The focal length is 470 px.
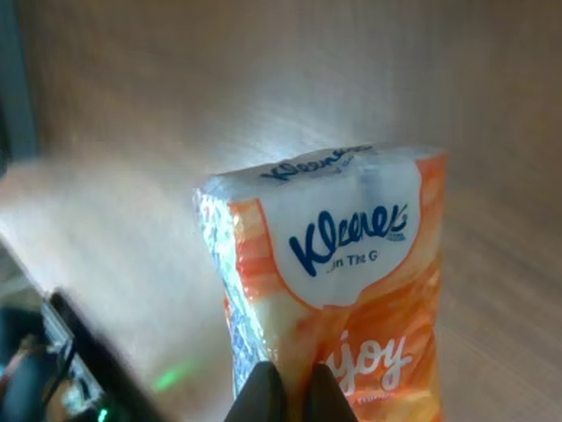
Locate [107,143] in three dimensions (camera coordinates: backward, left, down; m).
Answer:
(-0.361, 0.132, -0.051)

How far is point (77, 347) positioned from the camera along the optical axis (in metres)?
0.54

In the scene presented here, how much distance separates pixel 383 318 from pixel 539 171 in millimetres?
75

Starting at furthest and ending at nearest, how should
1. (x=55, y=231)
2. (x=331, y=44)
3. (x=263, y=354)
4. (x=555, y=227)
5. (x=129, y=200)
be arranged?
(x=55, y=231), (x=129, y=200), (x=331, y=44), (x=555, y=227), (x=263, y=354)

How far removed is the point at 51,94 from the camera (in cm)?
41.9

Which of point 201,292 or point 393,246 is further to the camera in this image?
point 201,292

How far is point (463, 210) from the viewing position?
0.16 meters

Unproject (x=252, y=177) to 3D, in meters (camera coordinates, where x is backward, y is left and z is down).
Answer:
(-0.092, 0.006, -0.007)

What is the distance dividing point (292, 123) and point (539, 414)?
146 mm

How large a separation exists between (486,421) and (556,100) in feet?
0.40

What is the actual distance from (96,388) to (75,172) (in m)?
0.23

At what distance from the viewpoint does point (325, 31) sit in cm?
17.9

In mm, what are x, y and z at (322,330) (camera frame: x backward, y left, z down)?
(-90, -8, 23)

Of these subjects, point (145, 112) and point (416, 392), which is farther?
point (145, 112)

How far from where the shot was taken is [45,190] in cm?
51.7

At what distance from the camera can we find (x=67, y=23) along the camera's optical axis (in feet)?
1.15

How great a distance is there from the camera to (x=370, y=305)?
0.314 feet

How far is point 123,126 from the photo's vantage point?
330mm

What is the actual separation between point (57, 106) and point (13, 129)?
72mm

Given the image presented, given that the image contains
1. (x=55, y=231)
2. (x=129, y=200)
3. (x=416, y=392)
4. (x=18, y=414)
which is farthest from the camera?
(x=55, y=231)

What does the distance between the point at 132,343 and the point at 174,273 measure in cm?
15.7

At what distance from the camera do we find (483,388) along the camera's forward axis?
17.3 cm

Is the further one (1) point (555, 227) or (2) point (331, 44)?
(2) point (331, 44)
